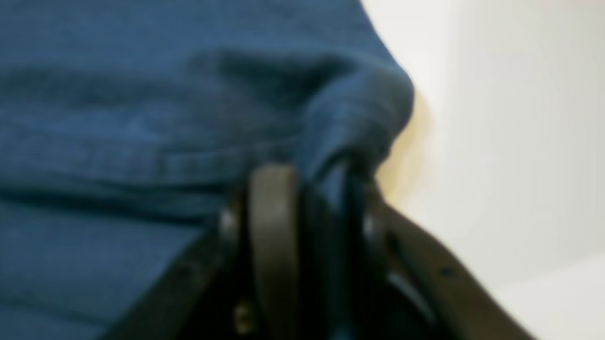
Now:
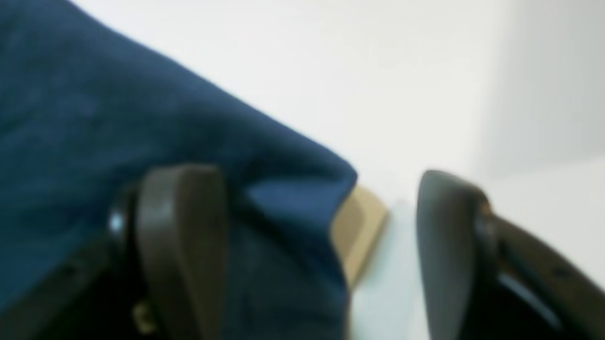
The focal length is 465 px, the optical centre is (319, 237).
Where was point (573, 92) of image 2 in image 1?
[519, 178]
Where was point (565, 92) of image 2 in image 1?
[511, 178]
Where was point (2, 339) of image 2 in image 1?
on the gripper
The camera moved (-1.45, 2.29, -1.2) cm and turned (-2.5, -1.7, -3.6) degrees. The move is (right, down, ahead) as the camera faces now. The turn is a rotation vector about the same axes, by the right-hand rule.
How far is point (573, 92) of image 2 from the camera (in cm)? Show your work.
In image 1: (519, 178)
Lens distortion: small
With the camera's turn undone = (519, 178) rotated by (2.5, 1.7, 3.6) degrees = (541, 170)
Parallax in y = 170 - 92 = 78 px
Pixels from centre = 170 - 237 = -67 px
Depth = (focal length * move down - pixels from centre * move ahead) / parallax = (465 * 2.29 - (-67) * (-1.2)) / 78 = (1064.85 - 80.4) / 78 = 984.45 / 78 = 12.6 cm
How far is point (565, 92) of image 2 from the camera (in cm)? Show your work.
In image 1: (511, 178)
Lens distortion: small
With the camera's turn undone = (511, 178) rotated by (2.5, 1.7, 3.6) degrees = (533, 169)
Parallax in y = 169 - 92 = 77 px
Pixels from centre = 169 - 237 = -68 px
Depth = (focal length * move down - pixels from centre * move ahead) / parallax = (465 * 2.29 - (-68) * (-1.2)) / 77 = (1064.85 - 81.6) / 77 = 983.25 / 77 = 12.8 cm
